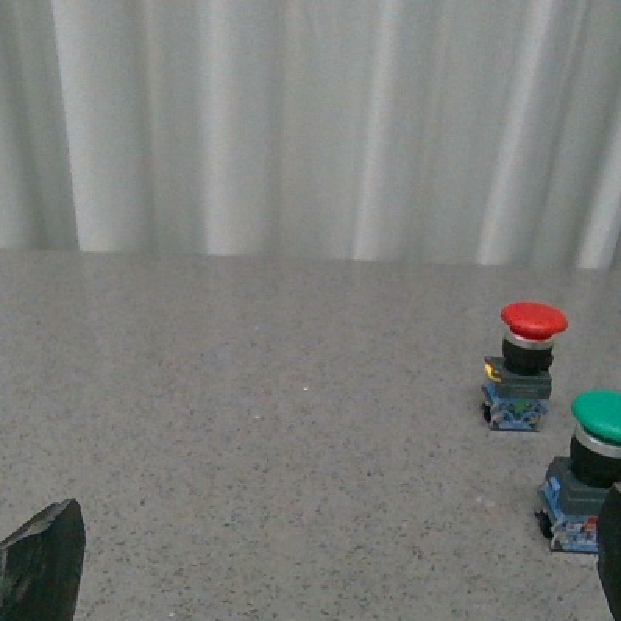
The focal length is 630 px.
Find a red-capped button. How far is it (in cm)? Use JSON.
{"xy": [534, 320], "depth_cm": 36.8}
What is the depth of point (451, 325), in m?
0.546
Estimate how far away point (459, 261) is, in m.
0.700
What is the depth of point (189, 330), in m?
0.525
